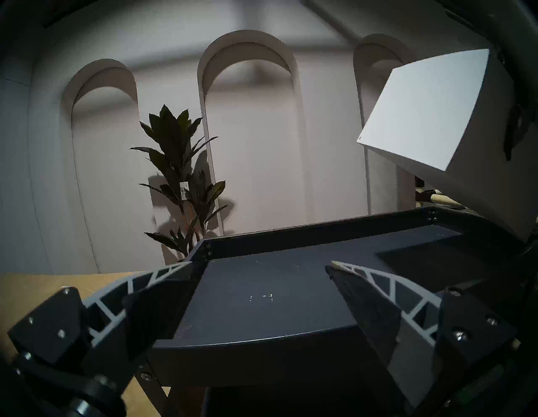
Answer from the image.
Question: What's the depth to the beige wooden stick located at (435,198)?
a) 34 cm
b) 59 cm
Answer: b

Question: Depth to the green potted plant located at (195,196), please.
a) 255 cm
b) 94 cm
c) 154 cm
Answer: c

